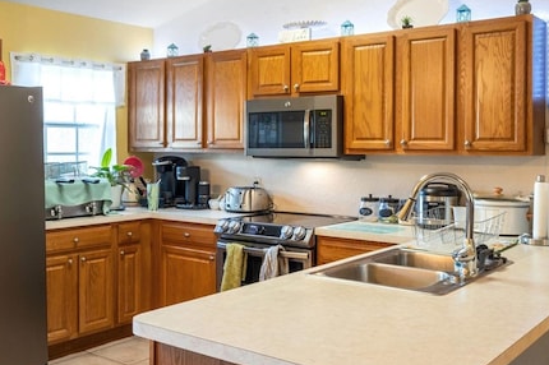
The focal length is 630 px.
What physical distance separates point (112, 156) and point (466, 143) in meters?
2.87

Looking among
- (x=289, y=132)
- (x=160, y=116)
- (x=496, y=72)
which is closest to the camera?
(x=496, y=72)

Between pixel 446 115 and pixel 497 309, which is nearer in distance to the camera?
pixel 497 309

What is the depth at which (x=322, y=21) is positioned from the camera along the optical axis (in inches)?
174

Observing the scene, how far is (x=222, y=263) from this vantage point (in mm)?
4147

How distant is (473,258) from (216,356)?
1.14 metres

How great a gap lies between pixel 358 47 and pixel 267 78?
71cm

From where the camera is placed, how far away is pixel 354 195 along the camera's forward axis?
4355mm

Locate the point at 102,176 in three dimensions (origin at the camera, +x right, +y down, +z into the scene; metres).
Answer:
(-1.27, -0.04, 4.58)

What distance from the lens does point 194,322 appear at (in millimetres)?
1689

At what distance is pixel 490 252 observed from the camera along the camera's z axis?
2491 millimetres

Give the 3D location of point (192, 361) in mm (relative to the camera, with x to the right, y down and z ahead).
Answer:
(-229, 497, 1752)

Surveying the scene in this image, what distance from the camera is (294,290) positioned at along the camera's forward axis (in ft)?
6.81

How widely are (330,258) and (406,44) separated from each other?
134 cm

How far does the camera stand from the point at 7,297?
3.52 metres

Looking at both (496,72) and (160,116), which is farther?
(160,116)

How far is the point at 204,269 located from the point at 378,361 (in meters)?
3.05

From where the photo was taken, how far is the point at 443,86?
142 inches

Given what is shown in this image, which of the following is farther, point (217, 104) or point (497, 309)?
point (217, 104)

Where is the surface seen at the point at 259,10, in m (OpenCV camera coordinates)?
(-0.11, -1.30, 4.73)

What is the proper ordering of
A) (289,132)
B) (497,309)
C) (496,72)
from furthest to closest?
(289,132) > (496,72) > (497,309)

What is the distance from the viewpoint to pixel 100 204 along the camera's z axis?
437cm

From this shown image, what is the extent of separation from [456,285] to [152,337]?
1051mm
